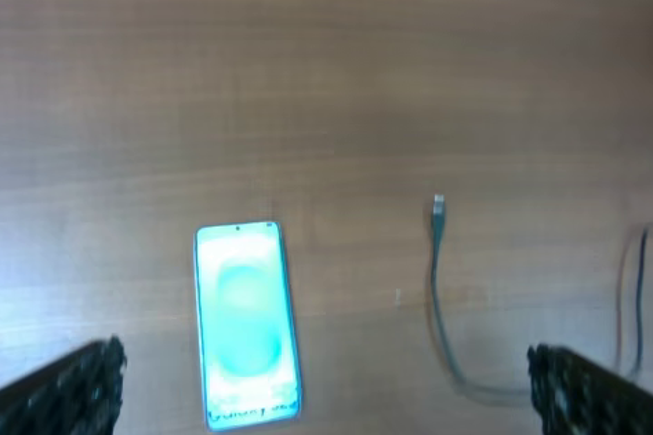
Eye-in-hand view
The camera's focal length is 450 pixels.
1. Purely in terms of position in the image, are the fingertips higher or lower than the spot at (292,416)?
higher
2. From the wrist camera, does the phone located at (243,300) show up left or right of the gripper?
left
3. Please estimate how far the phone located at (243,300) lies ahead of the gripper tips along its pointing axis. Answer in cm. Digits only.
21.2
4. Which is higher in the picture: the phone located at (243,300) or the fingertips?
the phone located at (243,300)
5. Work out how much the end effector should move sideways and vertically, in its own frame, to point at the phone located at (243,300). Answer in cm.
left 7.1; down 14.8
